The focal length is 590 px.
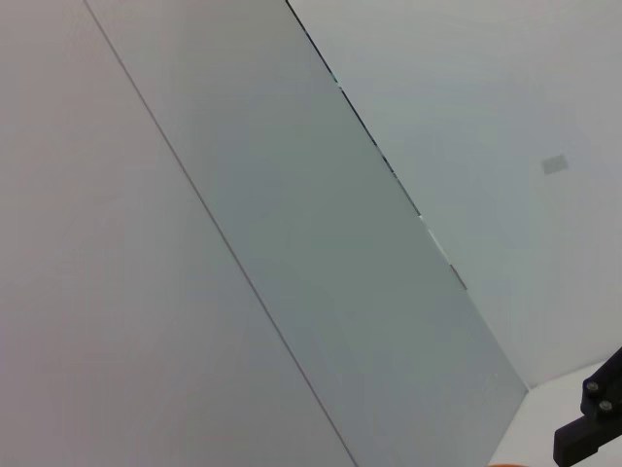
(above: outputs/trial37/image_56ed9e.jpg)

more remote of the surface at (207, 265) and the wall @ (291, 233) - The wall @ (291, 233).
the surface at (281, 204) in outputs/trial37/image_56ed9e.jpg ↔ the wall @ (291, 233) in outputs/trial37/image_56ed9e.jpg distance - 4 cm.
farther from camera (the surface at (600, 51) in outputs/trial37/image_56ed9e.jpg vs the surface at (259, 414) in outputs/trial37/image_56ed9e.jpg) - The surface at (600, 51) in outputs/trial37/image_56ed9e.jpg.
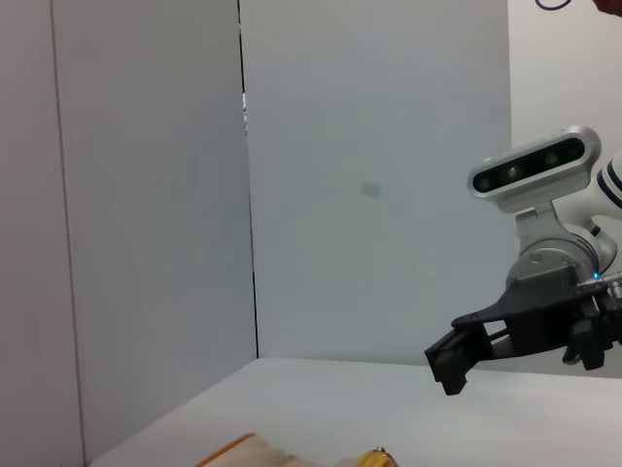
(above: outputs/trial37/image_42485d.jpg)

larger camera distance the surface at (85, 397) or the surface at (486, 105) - The surface at (486, 105).
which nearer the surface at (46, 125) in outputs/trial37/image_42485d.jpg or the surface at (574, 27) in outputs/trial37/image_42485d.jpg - The surface at (46, 125) in outputs/trial37/image_42485d.jpg.
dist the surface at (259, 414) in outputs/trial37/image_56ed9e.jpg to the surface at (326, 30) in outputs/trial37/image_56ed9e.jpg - 67 cm.
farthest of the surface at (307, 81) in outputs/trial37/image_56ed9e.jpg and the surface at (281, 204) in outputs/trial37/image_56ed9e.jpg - The surface at (307, 81) in outputs/trial37/image_56ed9e.jpg.
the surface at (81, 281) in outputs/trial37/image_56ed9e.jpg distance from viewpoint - 48 cm.
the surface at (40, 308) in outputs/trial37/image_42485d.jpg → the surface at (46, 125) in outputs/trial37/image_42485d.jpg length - 18 cm.
